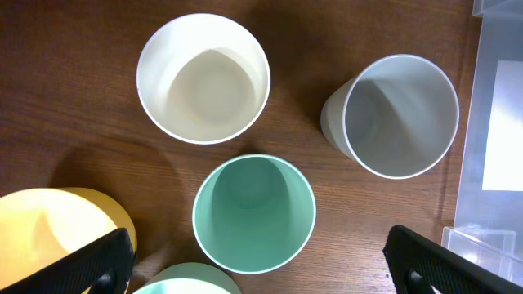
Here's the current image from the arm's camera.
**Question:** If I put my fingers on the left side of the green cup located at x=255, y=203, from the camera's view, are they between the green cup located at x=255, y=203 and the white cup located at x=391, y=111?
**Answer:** no

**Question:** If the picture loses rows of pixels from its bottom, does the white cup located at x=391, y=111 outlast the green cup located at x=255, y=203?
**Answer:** yes

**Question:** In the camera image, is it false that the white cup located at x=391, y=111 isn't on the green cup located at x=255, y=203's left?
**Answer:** no

